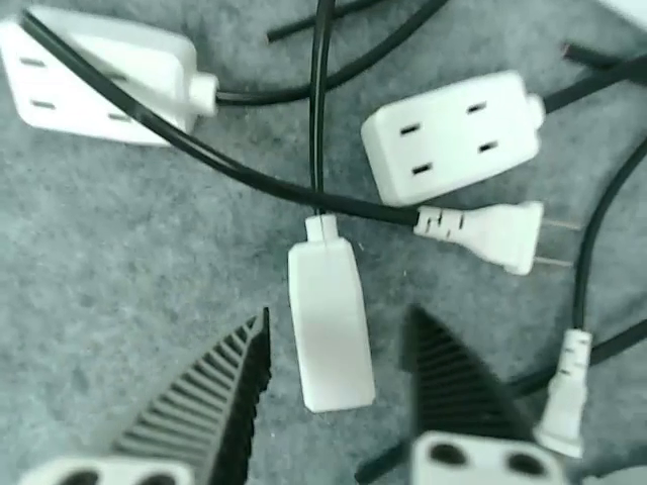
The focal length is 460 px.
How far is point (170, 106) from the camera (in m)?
0.13
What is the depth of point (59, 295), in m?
0.15
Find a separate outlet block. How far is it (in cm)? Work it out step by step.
Position in the image: (437, 141)
Endpoints: (371, 164), (543, 107)
Span in pixels = √((543 − 371)² + (164 − 107)²) = 181 px
Real span ≈ 5.5 cm
Distance = focal length × real span ÷ span in pixels = 460 × 5.5 ÷ 181 = 14.0 cm
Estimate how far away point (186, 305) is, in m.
0.16
